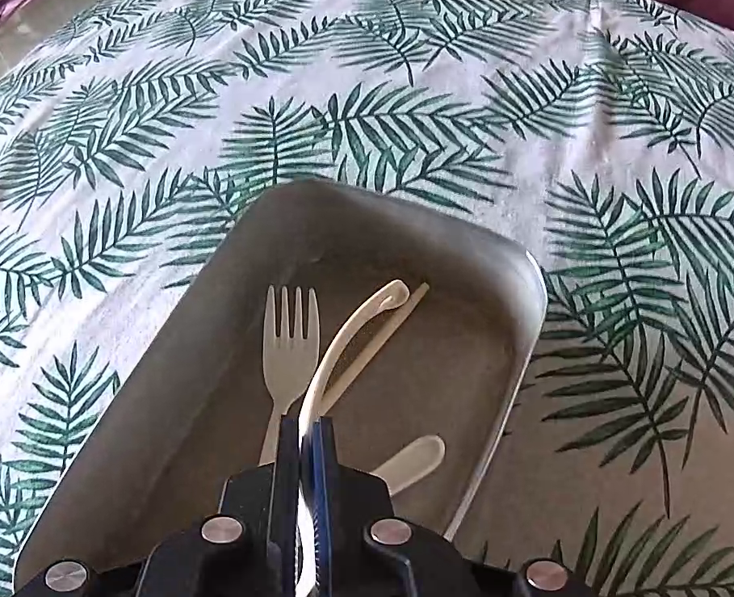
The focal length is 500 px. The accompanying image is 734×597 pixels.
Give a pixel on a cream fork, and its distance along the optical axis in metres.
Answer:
(291, 335), 0.211 metres

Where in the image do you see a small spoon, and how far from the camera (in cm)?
(417, 460), 18.9 cm

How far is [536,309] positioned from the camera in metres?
0.169

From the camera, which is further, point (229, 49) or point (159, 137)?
point (229, 49)

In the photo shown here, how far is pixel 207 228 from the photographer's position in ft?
0.871

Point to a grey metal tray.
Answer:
(227, 283)

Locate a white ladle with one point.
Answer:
(352,331)

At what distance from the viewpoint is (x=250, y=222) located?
0.196 m

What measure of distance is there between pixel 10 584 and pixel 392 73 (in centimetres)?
39.0

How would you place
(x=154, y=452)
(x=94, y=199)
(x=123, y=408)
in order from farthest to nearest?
(x=94, y=199), (x=154, y=452), (x=123, y=408)

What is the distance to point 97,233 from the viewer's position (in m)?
0.273

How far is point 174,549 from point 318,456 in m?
0.040

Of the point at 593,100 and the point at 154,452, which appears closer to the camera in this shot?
the point at 154,452

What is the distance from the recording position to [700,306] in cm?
21.9

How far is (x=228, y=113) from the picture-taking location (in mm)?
323

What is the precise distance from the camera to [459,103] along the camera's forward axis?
30.9 cm

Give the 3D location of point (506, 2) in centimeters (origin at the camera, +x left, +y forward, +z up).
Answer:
(-13.7, 39.1, 27.2)

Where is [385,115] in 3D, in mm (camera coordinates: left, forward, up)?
(-14, 305, 117)

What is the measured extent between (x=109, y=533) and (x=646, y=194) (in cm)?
32.5

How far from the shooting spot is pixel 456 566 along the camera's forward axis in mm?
72

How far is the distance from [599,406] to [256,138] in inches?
9.87
